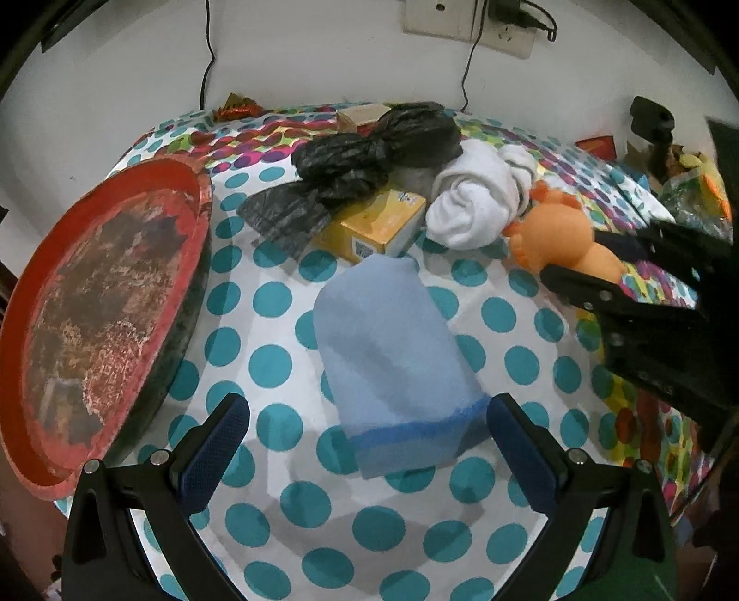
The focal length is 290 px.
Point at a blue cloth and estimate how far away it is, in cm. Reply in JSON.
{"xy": [393, 361], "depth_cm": 11.0}
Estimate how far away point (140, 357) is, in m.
0.100
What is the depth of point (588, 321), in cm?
15.9
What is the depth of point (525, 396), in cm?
13.6
